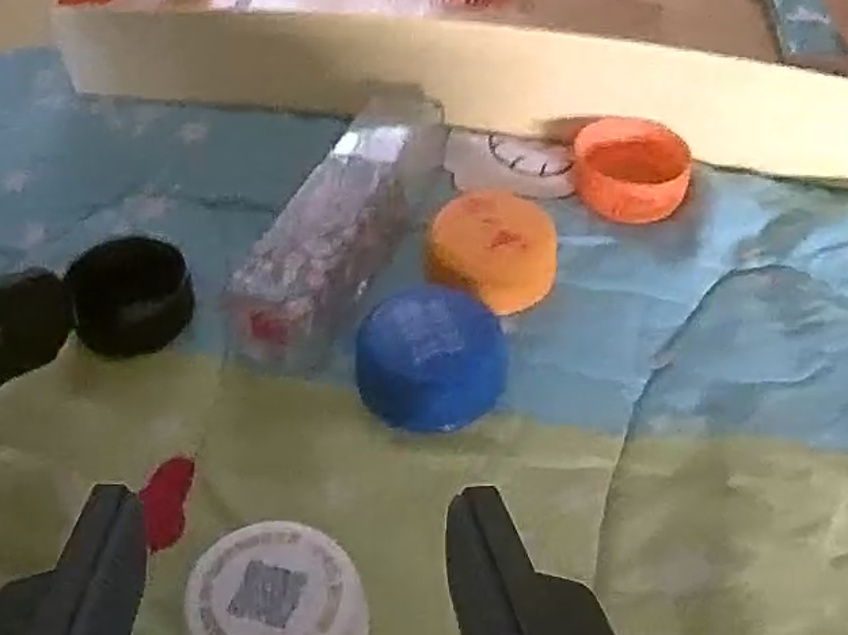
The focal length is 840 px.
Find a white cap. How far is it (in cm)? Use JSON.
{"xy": [276, 613], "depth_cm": 11.7}
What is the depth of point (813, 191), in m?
0.19
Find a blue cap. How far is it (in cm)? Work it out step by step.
Position in the image: (426, 349)
Edge pixels: (356, 358), (505, 358)
Apparent size = 505 - 356 = 149 px
True size ≈ 2.9 cm
Distance = focal length * true size / apparent size = 840 * 2.9 / 149 = 16.3 cm
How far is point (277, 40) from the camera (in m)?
0.23
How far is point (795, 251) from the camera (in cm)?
17.7
